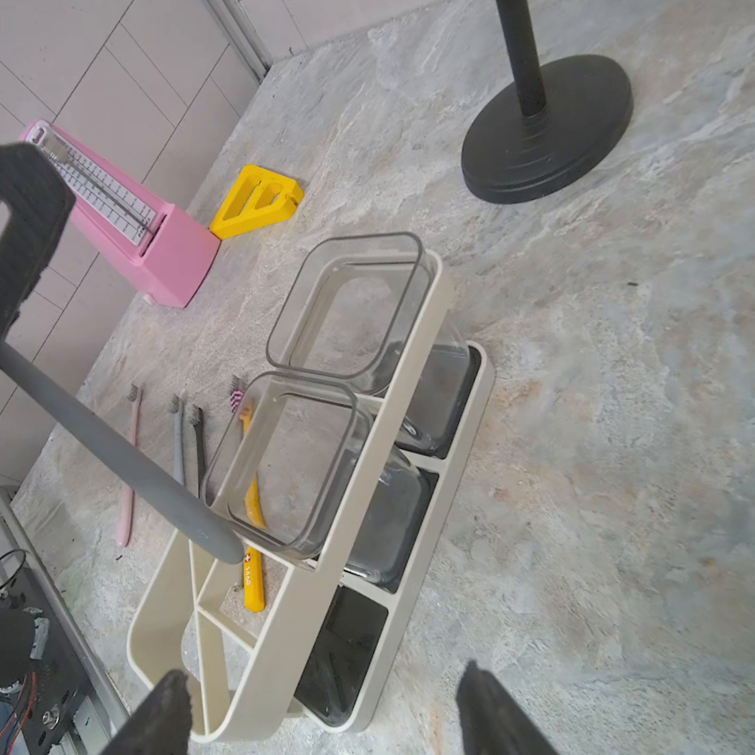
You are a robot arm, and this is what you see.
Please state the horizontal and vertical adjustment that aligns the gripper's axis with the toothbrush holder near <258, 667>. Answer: 2.8 centimeters to the left, 7.4 centimeters down
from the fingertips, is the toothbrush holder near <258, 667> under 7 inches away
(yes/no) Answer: Yes
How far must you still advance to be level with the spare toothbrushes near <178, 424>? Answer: Roughly 35.8 centimeters
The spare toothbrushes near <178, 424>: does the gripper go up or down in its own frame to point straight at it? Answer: Down
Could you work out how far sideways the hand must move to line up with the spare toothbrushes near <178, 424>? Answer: 15.3 centimeters to the left
